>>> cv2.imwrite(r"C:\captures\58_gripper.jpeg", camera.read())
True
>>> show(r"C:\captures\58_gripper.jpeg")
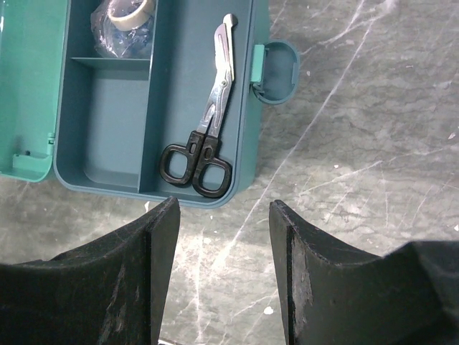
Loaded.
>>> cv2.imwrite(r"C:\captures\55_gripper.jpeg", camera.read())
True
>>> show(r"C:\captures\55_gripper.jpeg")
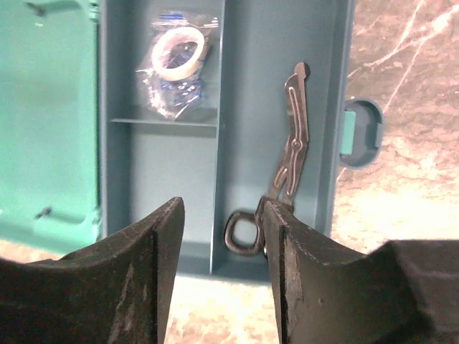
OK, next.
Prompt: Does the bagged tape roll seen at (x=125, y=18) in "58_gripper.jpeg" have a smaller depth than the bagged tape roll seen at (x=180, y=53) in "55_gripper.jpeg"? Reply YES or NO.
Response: NO.

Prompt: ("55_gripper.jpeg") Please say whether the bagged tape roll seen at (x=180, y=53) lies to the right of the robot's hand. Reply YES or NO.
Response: NO.

